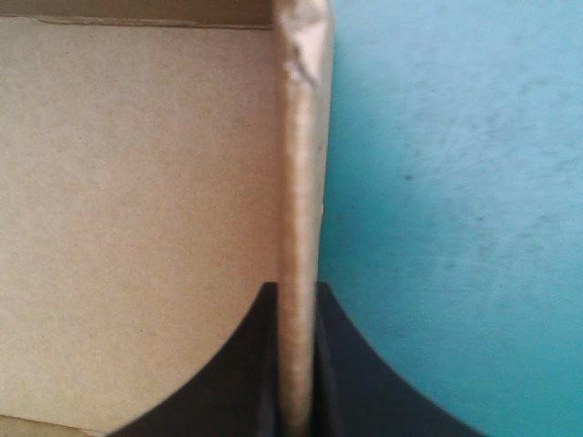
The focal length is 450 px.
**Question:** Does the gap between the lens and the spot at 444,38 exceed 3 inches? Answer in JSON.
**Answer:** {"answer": true}

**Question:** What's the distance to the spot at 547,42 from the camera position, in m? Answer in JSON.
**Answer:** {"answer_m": 0.153}

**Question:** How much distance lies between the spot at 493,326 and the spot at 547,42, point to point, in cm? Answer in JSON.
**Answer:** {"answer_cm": 10.6}

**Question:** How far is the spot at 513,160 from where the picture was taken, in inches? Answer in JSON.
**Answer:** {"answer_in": 6.4}

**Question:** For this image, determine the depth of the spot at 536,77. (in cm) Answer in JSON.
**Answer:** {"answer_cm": 15.6}

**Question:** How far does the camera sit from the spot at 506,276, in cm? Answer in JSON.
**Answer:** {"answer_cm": 17.2}

